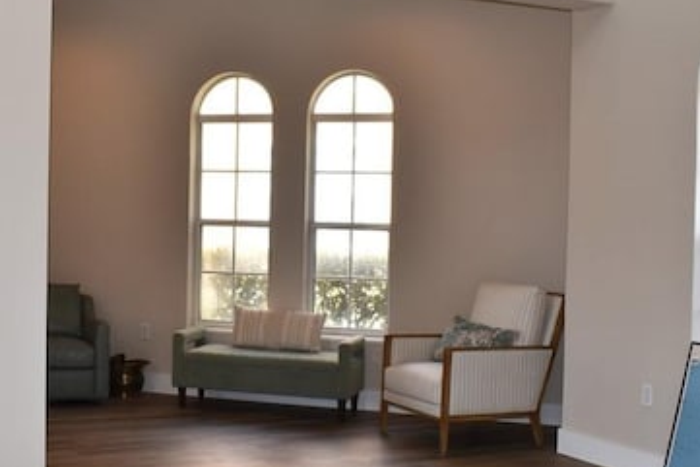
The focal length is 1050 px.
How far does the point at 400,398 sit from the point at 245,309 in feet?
4.99

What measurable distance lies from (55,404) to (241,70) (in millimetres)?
2730

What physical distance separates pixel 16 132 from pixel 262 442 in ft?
8.99

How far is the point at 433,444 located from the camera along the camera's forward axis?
248 inches

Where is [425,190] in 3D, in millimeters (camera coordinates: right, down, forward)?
(516, -294, 7294)

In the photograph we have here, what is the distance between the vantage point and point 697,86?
544 centimetres

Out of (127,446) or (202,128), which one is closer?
(127,446)

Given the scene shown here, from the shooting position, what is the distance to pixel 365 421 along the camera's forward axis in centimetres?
695

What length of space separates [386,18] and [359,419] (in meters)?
2.76

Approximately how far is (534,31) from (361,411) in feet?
9.18

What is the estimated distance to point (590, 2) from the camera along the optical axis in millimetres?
5863

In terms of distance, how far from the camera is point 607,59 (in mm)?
5962

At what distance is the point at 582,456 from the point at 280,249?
8.54 feet

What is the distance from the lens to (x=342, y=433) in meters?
6.56

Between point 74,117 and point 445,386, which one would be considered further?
point 74,117

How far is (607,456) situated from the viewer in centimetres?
588

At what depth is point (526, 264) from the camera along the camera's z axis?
707cm

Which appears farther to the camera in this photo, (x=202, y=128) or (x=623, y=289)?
(x=202, y=128)

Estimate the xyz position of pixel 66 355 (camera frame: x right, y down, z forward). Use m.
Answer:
(-1.95, 0.84, 7.08)

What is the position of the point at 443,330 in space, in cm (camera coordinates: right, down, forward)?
(63, 67, 730)

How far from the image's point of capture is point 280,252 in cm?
753
